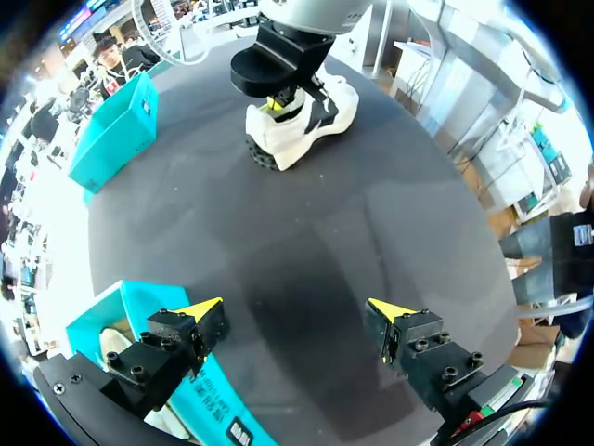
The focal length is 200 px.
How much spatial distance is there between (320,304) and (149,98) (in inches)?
29.78

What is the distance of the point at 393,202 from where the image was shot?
1.059 ft

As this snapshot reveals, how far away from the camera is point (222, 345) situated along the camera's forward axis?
259 mm

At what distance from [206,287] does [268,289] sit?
0.106m

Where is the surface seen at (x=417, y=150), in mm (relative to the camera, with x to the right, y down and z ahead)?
(275, -175, 359)

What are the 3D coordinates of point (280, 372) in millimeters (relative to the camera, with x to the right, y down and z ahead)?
(-23, 225, 245)

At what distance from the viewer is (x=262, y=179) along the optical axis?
1.129 ft

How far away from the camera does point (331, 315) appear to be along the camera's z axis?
271mm

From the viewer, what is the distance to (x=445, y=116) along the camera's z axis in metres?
0.484

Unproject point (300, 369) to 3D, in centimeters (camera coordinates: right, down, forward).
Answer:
(0.7, 21.9, 24.6)

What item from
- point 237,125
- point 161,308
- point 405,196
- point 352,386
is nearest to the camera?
point 161,308

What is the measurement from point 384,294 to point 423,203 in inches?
7.45

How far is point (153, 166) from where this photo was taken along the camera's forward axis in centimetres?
37.5

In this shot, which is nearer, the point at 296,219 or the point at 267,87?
the point at 267,87

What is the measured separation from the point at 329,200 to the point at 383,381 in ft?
1.090

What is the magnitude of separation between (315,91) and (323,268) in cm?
25.4

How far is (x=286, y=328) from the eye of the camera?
0.268 metres

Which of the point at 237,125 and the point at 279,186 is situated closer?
the point at 279,186

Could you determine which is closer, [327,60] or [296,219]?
[296,219]

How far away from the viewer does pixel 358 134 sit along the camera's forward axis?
37.2 centimetres

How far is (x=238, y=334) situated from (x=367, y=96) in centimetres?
61.1

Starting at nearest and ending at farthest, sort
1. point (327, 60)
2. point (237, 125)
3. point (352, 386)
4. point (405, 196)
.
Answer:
point (352, 386)
point (405, 196)
point (237, 125)
point (327, 60)

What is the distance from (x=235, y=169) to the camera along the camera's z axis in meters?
0.354
